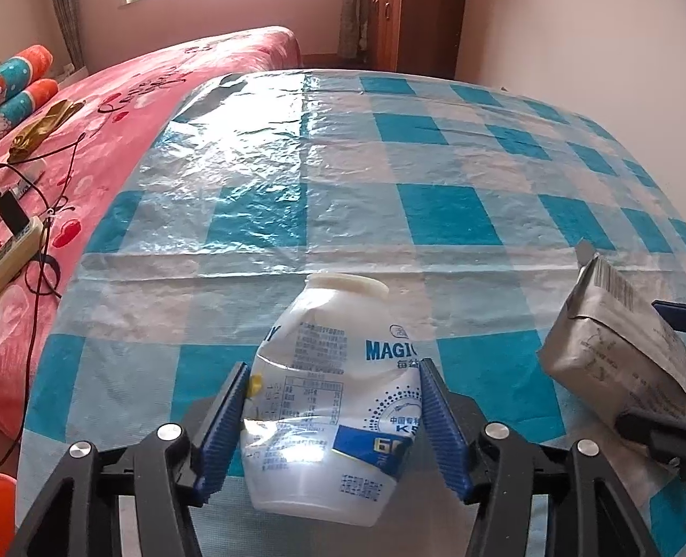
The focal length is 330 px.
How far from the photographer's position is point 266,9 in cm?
177.2

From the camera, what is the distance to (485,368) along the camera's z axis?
13.0 centimetres

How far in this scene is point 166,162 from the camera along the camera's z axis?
8.34 inches

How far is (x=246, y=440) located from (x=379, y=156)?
20.1 cm

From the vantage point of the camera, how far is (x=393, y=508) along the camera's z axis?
0.095 meters

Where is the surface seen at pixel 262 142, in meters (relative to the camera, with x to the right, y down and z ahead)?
(-0.061, -0.105, 0.231)

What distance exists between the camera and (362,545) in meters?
0.086

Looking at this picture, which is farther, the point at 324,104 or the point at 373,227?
the point at 324,104

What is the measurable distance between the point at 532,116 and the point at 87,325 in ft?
1.525

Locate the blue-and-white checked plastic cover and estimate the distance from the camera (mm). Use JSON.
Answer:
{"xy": [446, 214], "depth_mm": 189}

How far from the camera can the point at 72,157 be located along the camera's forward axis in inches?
18.73

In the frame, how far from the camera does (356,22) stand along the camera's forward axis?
185.4cm

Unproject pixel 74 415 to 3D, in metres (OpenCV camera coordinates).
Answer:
(-0.122, 0.062, 0.101)

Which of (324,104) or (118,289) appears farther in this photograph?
(324,104)

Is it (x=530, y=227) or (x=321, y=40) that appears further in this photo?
(x=321, y=40)

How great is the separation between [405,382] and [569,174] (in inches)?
10.48

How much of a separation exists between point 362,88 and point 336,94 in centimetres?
3.7

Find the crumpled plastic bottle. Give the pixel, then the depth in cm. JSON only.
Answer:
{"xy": [333, 406], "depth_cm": 10.0}

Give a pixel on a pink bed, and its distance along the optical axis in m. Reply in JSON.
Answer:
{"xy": [125, 112], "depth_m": 0.569}

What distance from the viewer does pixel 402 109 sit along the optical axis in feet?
0.923
